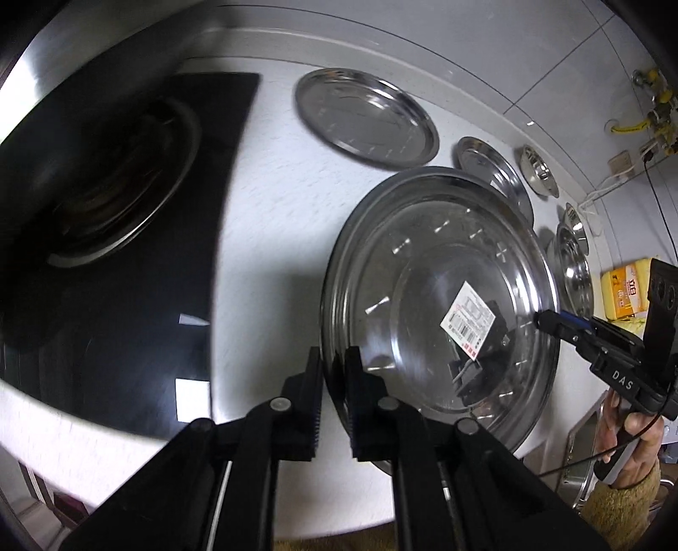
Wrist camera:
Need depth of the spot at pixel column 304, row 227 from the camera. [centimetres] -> 22.8 cm
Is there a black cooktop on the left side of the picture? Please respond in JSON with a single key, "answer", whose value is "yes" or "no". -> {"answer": "yes"}
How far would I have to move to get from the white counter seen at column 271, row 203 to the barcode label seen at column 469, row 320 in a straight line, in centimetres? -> 19.4 cm
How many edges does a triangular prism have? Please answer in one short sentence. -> A triangular prism has nine edges.
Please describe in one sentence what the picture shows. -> The picture shows a kitchen counter with several shiny metal dishes, the largest bearing a paper label, beside a black stove, with black grippers in the foreground and at the right, where a hand is also visible.
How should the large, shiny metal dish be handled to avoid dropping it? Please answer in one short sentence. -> Grip it firmly by the rim and keep it steady while lifting.
